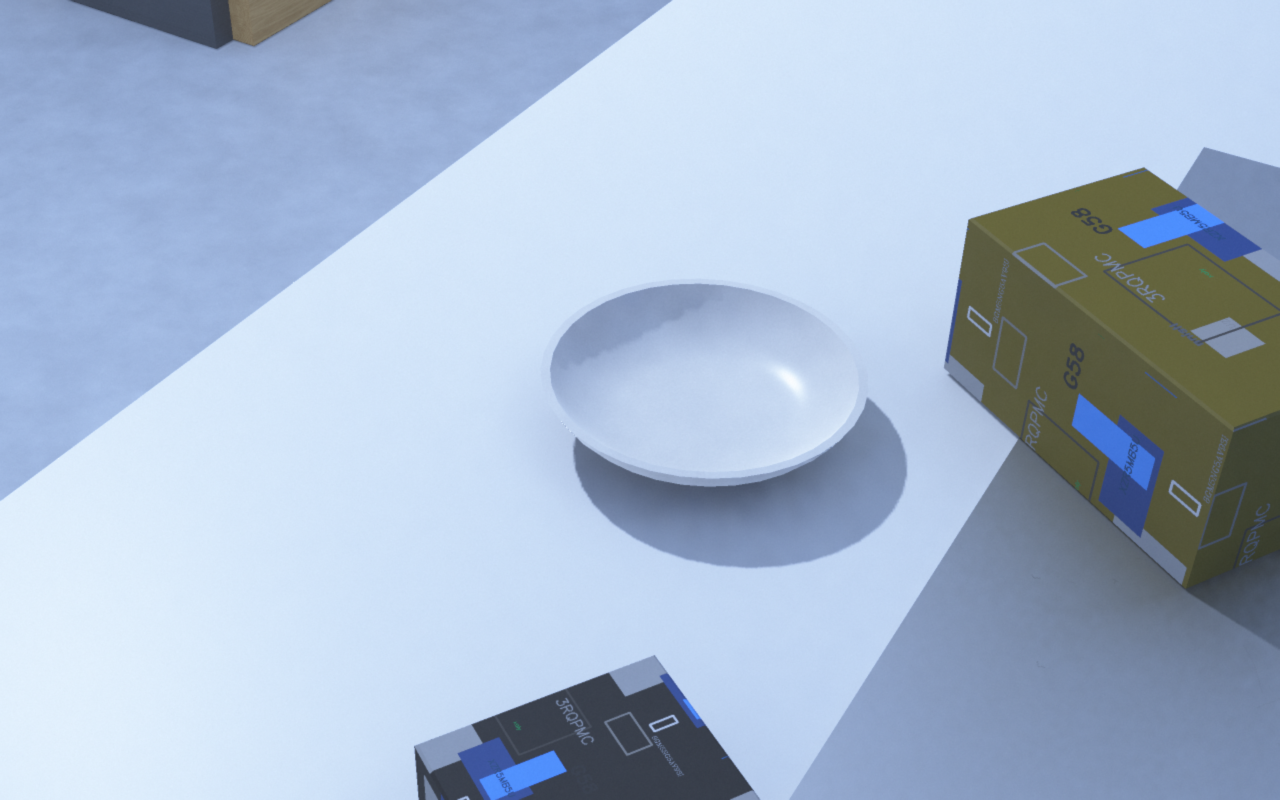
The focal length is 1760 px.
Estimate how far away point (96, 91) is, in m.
2.187
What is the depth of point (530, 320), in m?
0.620
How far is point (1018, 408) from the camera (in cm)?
56.9
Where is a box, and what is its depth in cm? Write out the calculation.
Location: (1133, 362)
Edge pixels: (1050, 464), (1252, 242)
Size in pixels = √((1252 − 1050)² + (464 − 242)²) = 300 px
Actual size ≈ 9.4 cm
Depth = focal length × actual size / size in pixels = 1760 × 9.4 / 300 = 55.1 cm
